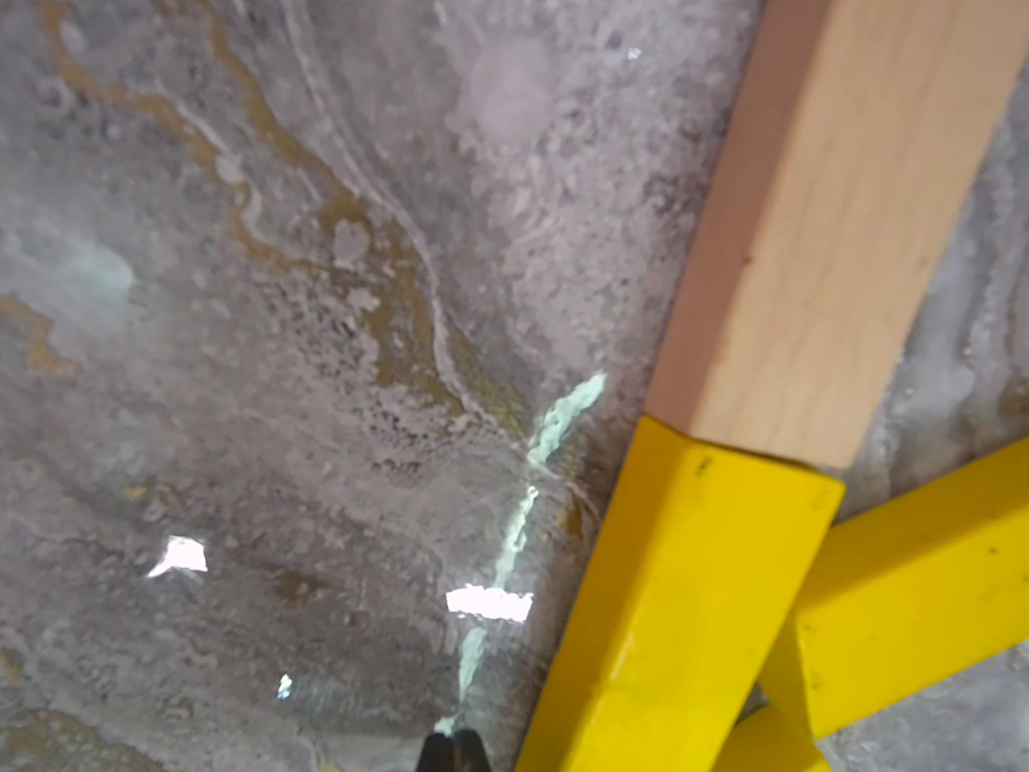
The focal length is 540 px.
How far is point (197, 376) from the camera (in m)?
0.075
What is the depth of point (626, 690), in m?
0.087
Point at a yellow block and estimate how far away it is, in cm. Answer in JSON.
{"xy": [716, 521], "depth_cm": 7.9}
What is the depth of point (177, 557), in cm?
8.3
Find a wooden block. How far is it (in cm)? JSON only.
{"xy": [881, 69], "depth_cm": 6.4}
